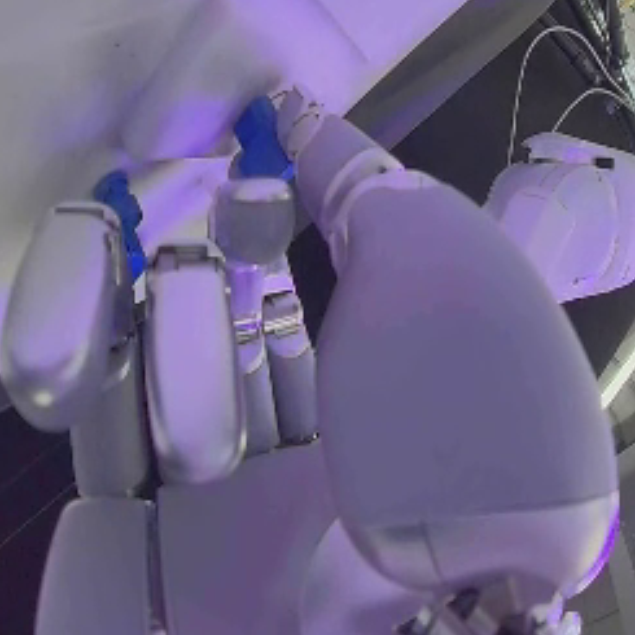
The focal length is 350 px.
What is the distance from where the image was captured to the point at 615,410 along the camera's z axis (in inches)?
82.96

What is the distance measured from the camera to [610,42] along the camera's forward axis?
0.421 metres

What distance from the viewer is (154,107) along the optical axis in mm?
83

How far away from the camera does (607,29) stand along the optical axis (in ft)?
1.352

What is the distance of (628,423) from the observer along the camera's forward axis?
203.9 centimetres
